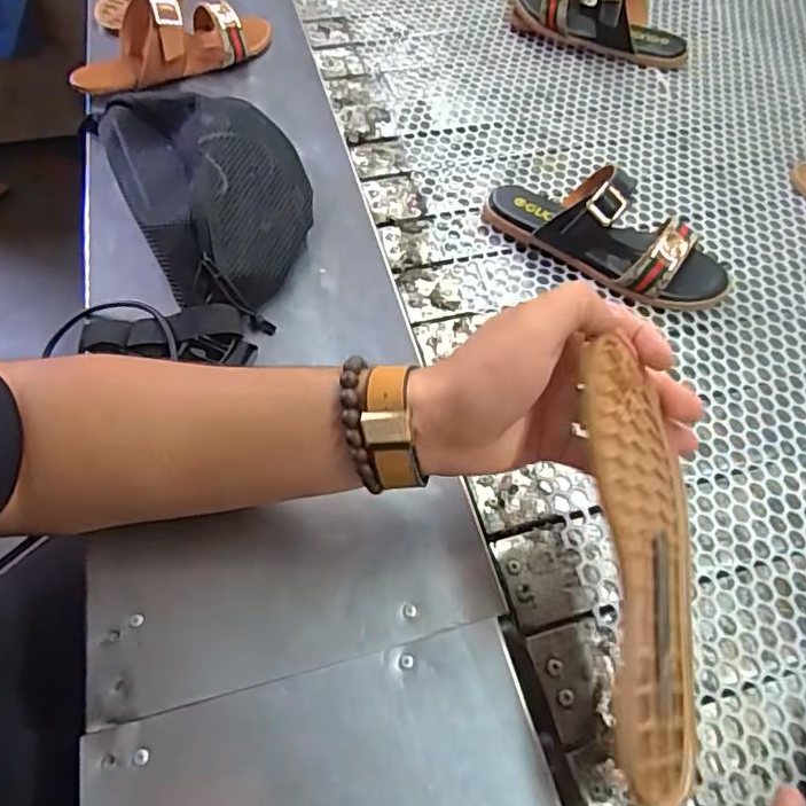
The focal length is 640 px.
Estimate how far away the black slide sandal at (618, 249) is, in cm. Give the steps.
Endpoints: (498, 186), (717, 305)
True size: about 22.1 cm
Apparent size = sqrt((717 - 498)^2 + (305 - 186)^2) = 249 px
Depth = focal length * true size / apparent size = 640 * 22.1 / 249 = 56.8 cm
